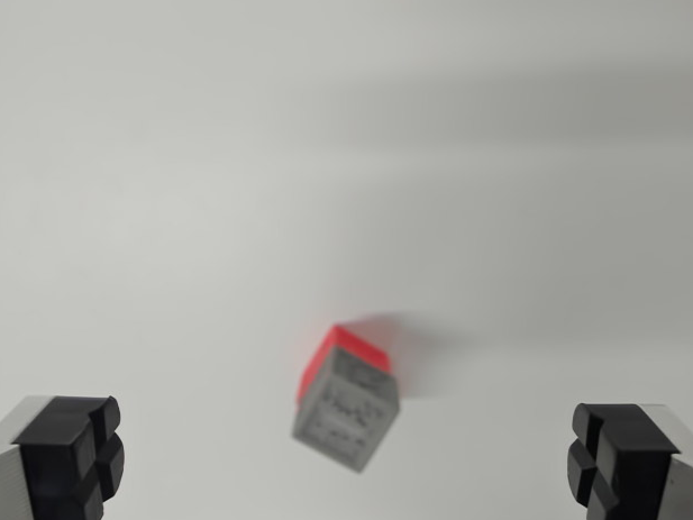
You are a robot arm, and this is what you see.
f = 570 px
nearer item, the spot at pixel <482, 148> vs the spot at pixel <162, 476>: spot at pixel <482, 148>
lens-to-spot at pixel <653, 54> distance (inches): 16.6
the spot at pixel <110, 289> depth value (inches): 18.5
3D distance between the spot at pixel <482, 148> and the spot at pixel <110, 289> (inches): 12.5
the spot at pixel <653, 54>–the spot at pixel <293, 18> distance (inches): 10.5
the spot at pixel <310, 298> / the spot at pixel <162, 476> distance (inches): 8.3
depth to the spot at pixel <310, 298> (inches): 18.4
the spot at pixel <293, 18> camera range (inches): 16.7
